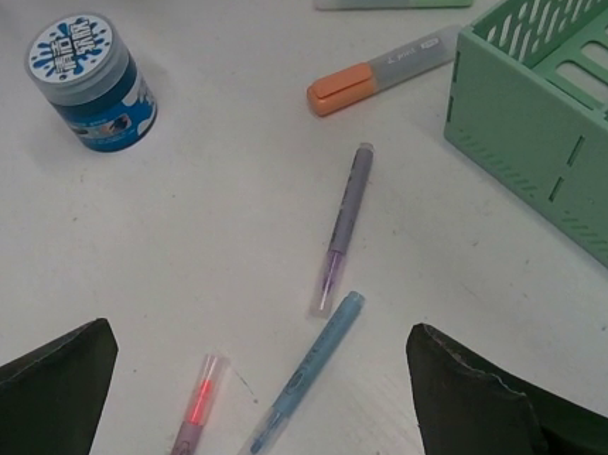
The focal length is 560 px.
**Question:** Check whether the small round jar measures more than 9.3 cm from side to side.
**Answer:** No.

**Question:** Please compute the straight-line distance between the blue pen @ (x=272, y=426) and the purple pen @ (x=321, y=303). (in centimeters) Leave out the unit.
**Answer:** 7.6

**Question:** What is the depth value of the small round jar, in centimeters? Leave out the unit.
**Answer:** 34.7

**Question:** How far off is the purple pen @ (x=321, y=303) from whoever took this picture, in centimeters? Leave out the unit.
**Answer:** 32.6

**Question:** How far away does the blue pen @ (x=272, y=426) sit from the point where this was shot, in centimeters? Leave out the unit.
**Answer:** 30.0

